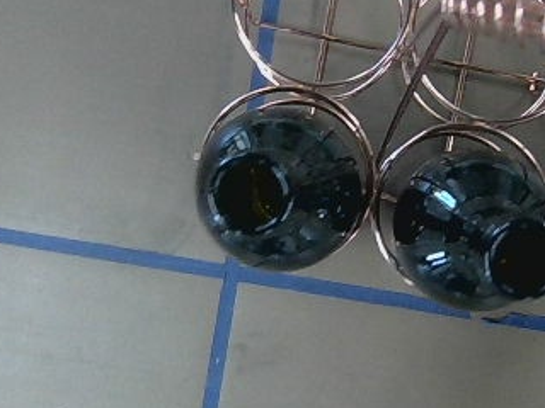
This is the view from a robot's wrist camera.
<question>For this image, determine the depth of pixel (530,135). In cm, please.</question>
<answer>Somewhere near 47.6 cm.</answer>
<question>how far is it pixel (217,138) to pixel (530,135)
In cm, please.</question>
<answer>About 22.9 cm.</answer>
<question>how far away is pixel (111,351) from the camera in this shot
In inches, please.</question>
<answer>Estimated at 20.1 in.</answer>
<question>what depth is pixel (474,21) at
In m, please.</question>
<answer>Maybe 0.174 m.</answer>
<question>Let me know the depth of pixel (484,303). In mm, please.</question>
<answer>Roughly 332 mm.</answer>
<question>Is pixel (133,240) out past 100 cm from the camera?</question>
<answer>No.</answer>
